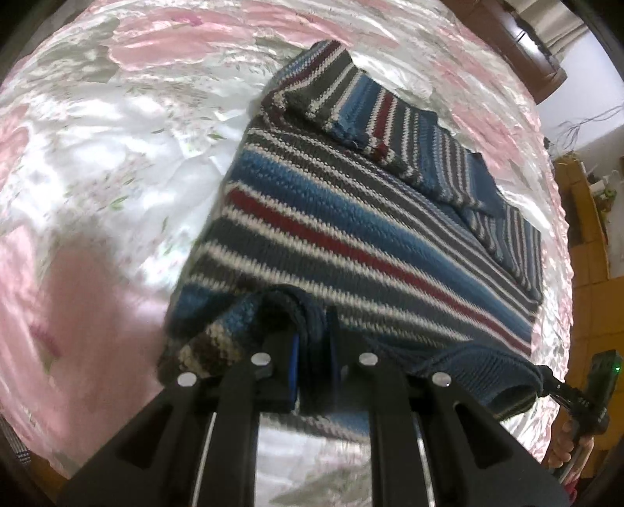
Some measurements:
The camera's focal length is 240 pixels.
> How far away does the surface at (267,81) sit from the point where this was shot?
7.8 inches
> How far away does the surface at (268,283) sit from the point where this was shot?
5.8 inches
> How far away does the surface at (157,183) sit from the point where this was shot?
5.2 inches
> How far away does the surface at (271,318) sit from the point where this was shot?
4.3 inches
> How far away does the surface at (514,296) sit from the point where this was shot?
11.1 inches
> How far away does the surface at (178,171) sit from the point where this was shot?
5.6 inches
